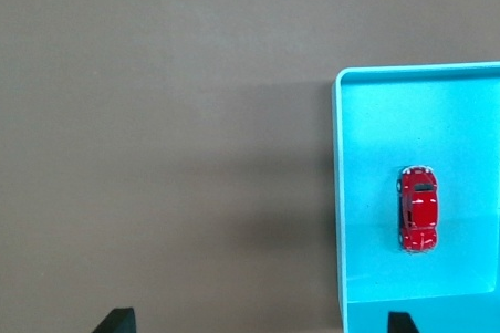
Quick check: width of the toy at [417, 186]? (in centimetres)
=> About 4.6 cm.
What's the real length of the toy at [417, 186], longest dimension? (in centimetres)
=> It's 10.7 cm long.
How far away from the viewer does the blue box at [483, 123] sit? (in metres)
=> Looks like 0.546 m.
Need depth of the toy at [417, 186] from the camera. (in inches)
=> It's roughly 20.5 in from the lens.
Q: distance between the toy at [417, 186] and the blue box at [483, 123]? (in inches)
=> Approximately 4.9 in.
